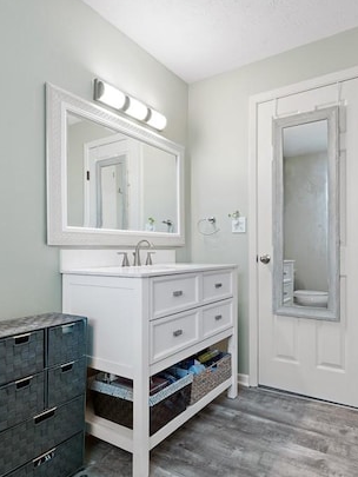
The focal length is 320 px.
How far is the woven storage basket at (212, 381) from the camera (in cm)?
190.6
